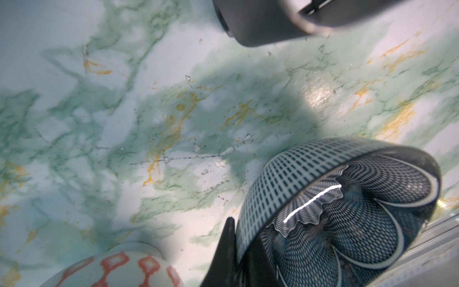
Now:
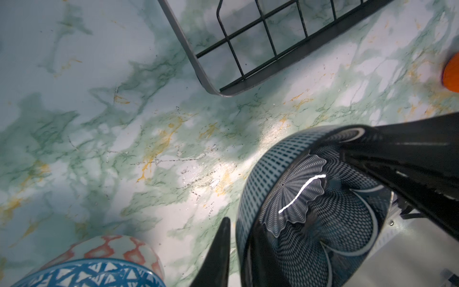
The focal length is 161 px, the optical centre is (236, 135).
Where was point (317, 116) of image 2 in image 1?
[422, 83]
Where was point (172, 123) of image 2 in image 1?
[183, 104]
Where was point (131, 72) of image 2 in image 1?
[103, 15]
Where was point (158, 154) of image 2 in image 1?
[167, 150]
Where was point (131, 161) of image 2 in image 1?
[131, 160]
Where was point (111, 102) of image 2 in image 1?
[82, 72]
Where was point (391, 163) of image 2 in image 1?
moved
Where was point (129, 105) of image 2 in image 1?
[111, 77]
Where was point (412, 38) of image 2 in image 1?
out of view
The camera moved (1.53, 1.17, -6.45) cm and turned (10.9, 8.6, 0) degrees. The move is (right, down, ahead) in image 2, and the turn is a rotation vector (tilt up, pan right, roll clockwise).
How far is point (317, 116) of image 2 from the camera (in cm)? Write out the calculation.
Match in image 1: (422, 83)
Lens distortion: small
Without the rotation = (422, 83) rotated by (-10.9, -8.6, 0) degrees = (368, 120)
Parallax in x = 368 − 317 = 51 px
Pixels from centre = 368 − 236 = 132 px
Depth = (focal length × move right − pixels from centre × move ahead) / parallax = (161 × 1.53 − 132 × (-6.45)) / 51 = (246.33 − (-851.4)) / 51 = 1097.73 / 51 = 21.5 cm
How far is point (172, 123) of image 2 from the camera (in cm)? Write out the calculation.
Match in image 1: (183, 104)
Lens distortion: small
Without the rotation = (183, 104) rotated by (-10.9, -8.6, 0) degrees = (156, 134)
Parallax in x = 156 − 172 = -16 px
Pixels from centre = 156 − 236 = -80 px
Depth = (focal length × move right − pixels from centre × move ahead) / parallax = (161 × 1.53 − (-80) × (-6.45)) / (-16) = (246.33 − 516) / (-16) = -269.67 / (-16) = 16.9 cm
